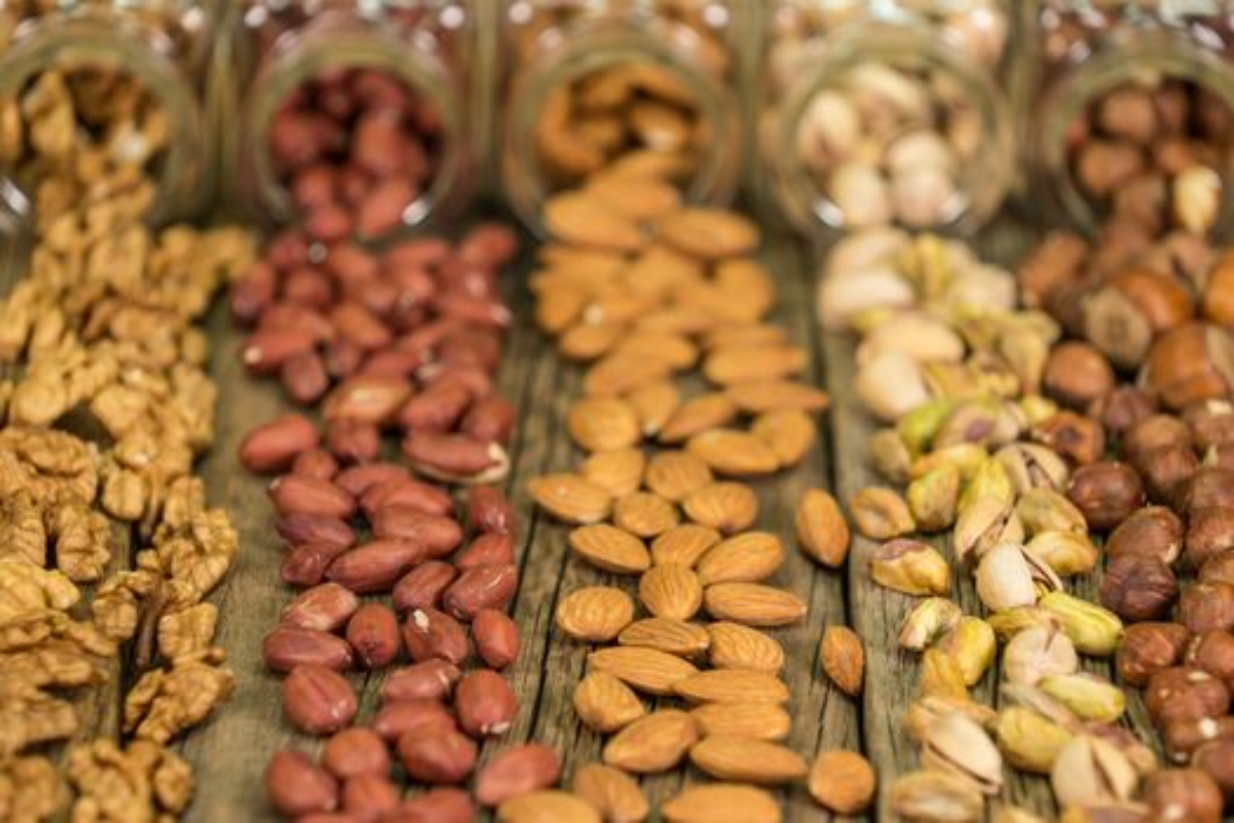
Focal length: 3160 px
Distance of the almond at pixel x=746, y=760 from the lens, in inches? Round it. approx. 23in
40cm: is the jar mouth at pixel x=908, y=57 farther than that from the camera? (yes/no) yes
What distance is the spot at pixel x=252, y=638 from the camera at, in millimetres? approx. 627mm
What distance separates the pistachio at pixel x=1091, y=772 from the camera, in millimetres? approx. 574mm
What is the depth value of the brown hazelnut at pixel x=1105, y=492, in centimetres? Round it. approx. 65cm
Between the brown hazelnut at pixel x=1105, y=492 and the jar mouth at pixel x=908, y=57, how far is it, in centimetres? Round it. approx. 14cm
